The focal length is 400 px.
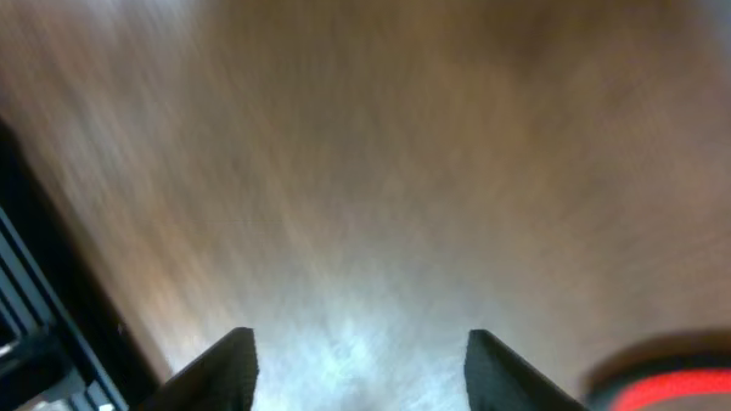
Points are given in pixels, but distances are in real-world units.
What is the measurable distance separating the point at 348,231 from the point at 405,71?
7.4 cm

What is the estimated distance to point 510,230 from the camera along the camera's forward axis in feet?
0.528

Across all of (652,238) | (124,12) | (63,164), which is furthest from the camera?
(63,164)

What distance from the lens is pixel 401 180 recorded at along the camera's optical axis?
16.9 cm

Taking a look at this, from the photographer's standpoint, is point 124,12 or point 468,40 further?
point 124,12

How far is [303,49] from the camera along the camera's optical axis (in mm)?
167

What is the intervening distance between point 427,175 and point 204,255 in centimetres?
12.8

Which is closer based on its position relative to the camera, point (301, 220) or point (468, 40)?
point (468, 40)

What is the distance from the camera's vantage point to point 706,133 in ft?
0.439

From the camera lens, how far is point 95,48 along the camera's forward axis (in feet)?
0.652

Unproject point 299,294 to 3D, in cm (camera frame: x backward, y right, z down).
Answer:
(-20.0, -3.3, 4.5)

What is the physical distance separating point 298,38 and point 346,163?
5.7 cm

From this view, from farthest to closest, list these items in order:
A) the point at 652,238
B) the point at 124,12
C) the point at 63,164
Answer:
the point at 63,164
the point at 124,12
the point at 652,238

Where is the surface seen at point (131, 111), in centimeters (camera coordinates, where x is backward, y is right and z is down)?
(-20.2, -12.2, -4.9)

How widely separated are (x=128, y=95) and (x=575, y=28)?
20.6cm

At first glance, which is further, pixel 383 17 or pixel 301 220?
pixel 301 220

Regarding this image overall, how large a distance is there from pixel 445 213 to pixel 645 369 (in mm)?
100

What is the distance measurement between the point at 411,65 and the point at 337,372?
155 millimetres

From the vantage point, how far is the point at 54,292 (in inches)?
9.04

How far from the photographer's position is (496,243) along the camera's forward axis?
0.164m

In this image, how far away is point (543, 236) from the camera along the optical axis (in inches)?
6.22

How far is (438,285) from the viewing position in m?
0.176

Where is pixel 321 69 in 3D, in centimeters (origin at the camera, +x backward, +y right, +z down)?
(-16.7, -1.9, -5.8)
